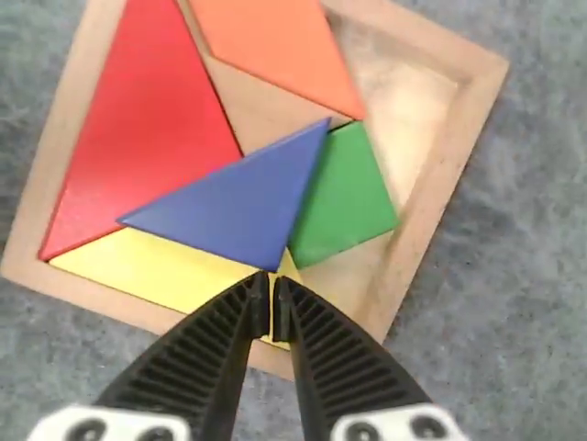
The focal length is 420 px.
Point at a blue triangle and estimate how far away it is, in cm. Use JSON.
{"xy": [239, 202], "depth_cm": 12.8}
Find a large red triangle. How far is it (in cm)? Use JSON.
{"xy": [138, 138], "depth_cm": 13.0}
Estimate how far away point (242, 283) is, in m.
0.117
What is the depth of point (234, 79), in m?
0.129
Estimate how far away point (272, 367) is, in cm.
14.1
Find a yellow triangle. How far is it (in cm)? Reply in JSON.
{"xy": [156, 271], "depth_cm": 13.7}
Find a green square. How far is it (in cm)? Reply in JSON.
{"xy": [343, 197], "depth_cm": 13.2}
